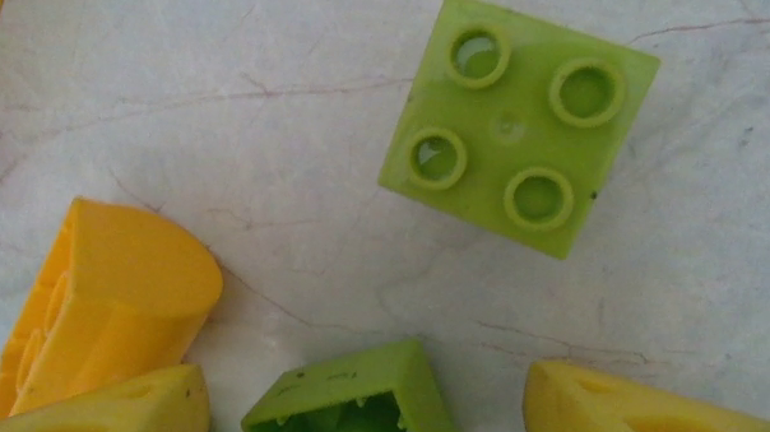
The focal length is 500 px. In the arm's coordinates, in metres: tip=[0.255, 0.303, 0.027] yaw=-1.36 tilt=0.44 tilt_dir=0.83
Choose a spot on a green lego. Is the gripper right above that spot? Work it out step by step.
Green lego: at (522, 108)
Spot straight below the gripper: (364, 389)
Error right in the image: about 0.026 m
Error up in the image: about 0.050 m
Image right, in the arm's axes = (cos(yaw), sin(yaw)) = (cos(-1.36), sin(-1.36)) = (0.209, -0.978)
Image up, in the arm's axes = (-sin(yaw), cos(yaw)) = (0.978, 0.209)
Move = error right * image right + error up * image up = 0.026 * (0.209, -0.978) + 0.050 * (0.978, 0.209) = (0.054, -0.015) m
Target = tip + move = (0.255, 0.303) + (0.054, -0.015) = (0.309, 0.288) m
Distance to move = sqrt(0.054^2 + (-0.015)^2) = 0.056 m
Lined up (within 0.02 m)? 0.056 >= 0.02, so no
